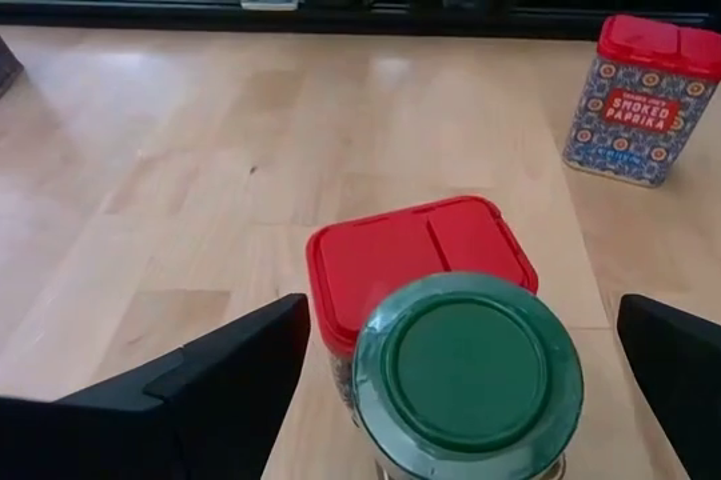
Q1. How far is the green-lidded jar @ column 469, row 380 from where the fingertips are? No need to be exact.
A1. approximately 3 centimeters

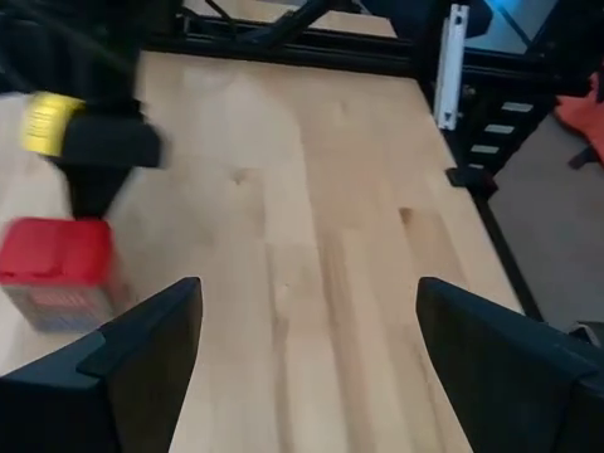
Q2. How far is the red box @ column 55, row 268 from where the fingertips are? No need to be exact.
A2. approximately 19 centimeters

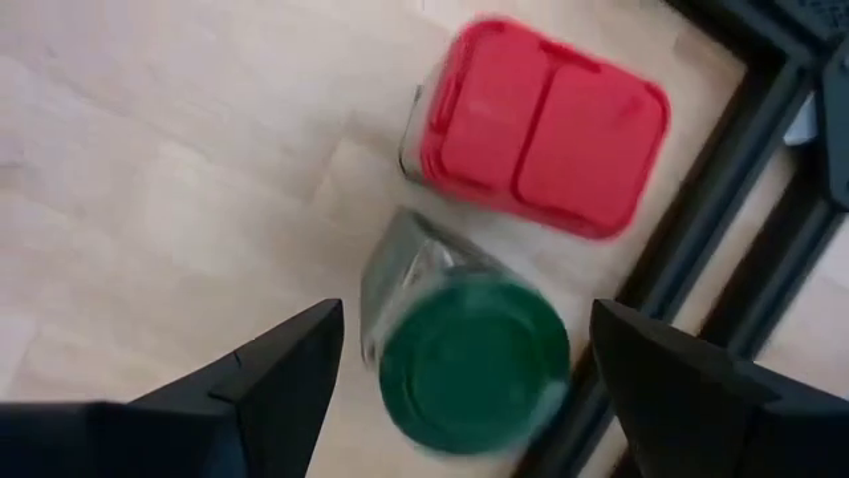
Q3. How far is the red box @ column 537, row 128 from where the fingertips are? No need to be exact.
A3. approximately 5 centimeters

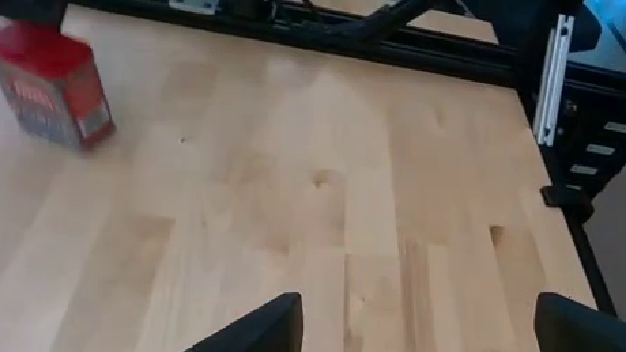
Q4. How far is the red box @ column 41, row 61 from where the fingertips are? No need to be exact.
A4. approximately 36 centimeters

